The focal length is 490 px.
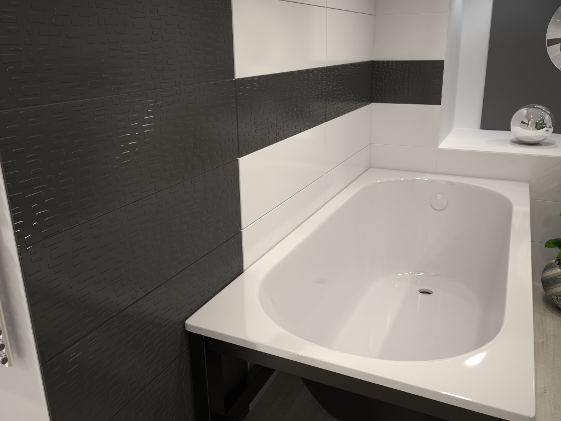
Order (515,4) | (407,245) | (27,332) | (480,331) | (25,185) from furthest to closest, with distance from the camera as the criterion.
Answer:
(515,4)
(407,245)
(480,331)
(27,332)
(25,185)

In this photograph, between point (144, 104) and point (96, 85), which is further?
point (144, 104)

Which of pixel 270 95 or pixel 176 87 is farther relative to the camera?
pixel 270 95

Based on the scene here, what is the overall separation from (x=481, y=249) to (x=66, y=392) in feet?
8.16

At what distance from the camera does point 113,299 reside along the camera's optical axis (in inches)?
49.7

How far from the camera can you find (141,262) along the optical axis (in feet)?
4.42

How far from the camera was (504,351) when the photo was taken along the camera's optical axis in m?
1.38

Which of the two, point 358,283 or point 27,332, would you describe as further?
point 358,283

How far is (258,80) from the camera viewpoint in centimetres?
183

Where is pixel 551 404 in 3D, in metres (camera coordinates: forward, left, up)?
(2.11, -1.18, -0.91)

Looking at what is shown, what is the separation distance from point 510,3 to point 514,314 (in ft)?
9.08

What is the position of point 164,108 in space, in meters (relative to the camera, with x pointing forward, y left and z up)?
(1.36, 0.33, 0.24)

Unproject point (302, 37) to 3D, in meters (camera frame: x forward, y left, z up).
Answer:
(2.15, -0.10, 0.70)

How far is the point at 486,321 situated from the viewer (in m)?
2.37

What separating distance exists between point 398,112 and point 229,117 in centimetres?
186

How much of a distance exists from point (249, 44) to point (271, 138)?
40cm

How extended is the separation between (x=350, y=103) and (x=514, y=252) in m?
1.30

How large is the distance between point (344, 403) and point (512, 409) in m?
0.63

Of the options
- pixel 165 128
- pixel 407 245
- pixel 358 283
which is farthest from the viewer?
pixel 407 245

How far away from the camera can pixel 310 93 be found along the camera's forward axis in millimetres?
2301

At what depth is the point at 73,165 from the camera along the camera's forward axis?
3.60 ft

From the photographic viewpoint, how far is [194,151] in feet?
4.97

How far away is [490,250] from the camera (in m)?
2.85
